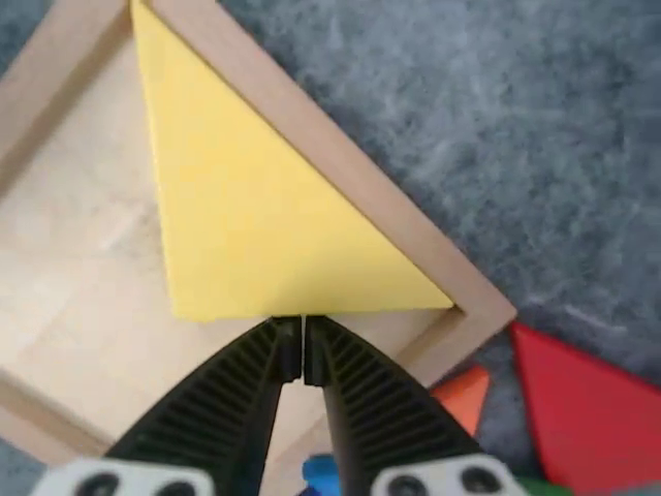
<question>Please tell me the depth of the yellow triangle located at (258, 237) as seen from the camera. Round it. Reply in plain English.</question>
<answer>About 12 cm.</answer>
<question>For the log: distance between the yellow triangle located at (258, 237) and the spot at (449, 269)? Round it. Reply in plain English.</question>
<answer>Best guess: 5 cm.</answer>
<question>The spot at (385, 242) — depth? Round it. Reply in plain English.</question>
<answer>12 cm.</answer>
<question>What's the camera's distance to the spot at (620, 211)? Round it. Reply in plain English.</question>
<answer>Close to 13 cm.</answer>
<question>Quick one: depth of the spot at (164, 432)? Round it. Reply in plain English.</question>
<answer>8 cm, roughly.</answer>
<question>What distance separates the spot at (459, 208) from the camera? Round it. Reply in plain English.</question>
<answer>About 13 cm.</answer>
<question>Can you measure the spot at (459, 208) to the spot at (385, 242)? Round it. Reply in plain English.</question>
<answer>They're about 2 cm apart.</answer>
